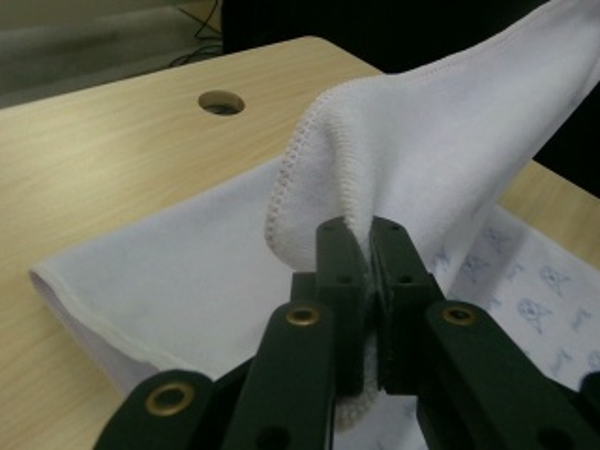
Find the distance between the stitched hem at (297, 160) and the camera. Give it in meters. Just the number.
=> 0.149
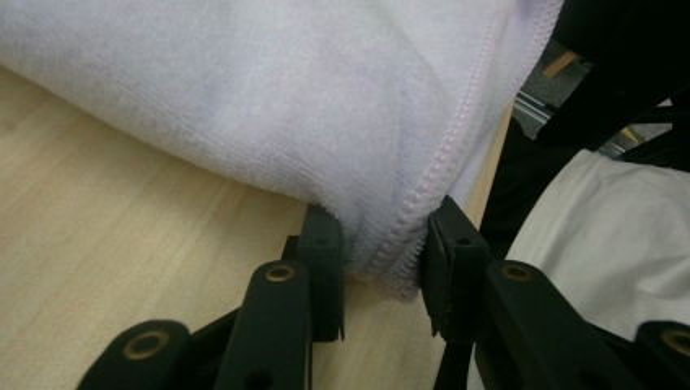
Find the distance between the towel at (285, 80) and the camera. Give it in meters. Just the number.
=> 0.095
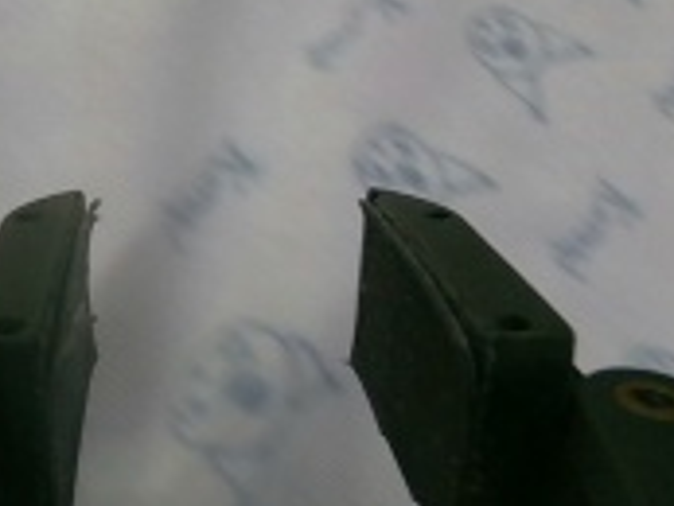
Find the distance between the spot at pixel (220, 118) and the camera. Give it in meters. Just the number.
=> 0.158
